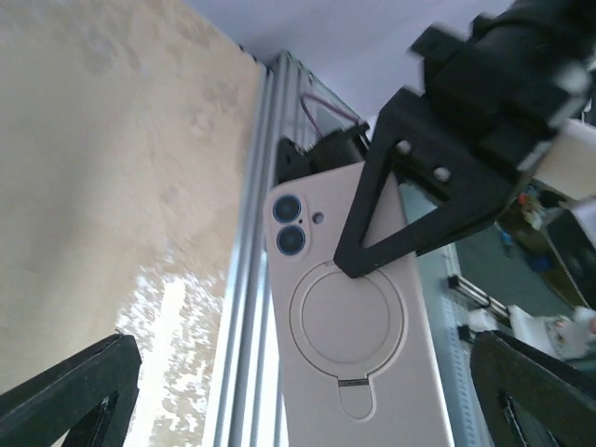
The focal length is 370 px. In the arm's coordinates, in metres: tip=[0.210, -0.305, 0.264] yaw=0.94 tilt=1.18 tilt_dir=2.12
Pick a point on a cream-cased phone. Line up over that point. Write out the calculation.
Cream-cased phone: pixel (360, 381)
Spot straight below the gripper: (66, 420)
Error right in the image ≈ 0.073 m
Error up in the image ≈ 0.007 m
Image right, in the arm's axes = (cos(yaw), sin(yaw)) = (cos(0.94), sin(0.94)) = (0.590, 0.808)
Image up, in the arm's axes = (-sin(yaw), cos(yaw)) = (-0.808, 0.590)
Move = error right × image right + error up × image up = 0.073 × (0.590, 0.808) + 0.007 × (-0.808, 0.590) = (0.037, 0.063) m
New position = tip + move = (0.210, -0.305) + (0.037, 0.063) = (0.247, -0.242) m
Distance to move = √(0.037² + 0.063²) = 0.073 m
Lined up before the move (within 0.02 m)? 0.073 ≥ 0.02, so no
